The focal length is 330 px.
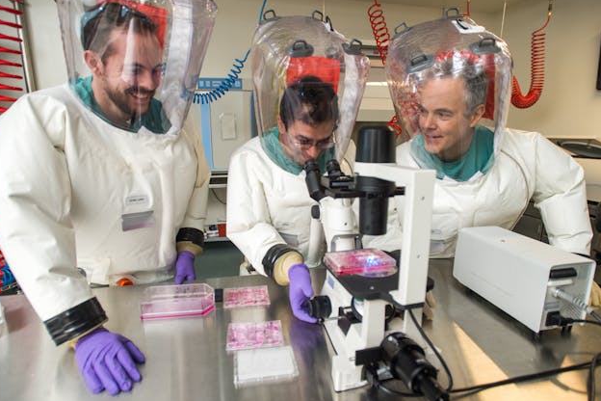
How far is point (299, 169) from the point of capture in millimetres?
1074

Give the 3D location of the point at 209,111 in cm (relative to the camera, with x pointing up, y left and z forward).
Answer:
(71, 73, 266)

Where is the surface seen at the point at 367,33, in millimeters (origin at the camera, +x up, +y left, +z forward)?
(1615, -649, 3206)

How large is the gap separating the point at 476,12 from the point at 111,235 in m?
4.00

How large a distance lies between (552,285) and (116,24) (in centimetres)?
117

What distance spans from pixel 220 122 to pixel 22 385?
7.61ft

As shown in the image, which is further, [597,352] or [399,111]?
[399,111]

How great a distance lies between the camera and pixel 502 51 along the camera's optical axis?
1.09 meters

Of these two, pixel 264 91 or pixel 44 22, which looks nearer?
pixel 264 91

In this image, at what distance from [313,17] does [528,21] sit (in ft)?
10.0

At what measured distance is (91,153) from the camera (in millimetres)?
862

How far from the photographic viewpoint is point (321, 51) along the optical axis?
1.09 m

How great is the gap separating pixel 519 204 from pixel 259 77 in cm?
104

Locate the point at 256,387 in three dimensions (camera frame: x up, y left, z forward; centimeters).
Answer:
(-34, 8, 58)

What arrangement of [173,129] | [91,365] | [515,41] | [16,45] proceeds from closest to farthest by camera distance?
[91,365]
[173,129]
[16,45]
[515,41]

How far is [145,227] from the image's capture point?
3.33ft

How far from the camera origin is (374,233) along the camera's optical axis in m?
0.55

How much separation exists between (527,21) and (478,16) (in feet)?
1.65

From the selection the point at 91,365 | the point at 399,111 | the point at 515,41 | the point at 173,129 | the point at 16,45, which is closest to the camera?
the point at 91,365

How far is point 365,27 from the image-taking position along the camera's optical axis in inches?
126

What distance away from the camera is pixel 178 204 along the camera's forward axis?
1.11m

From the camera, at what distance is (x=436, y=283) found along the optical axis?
0.99 m
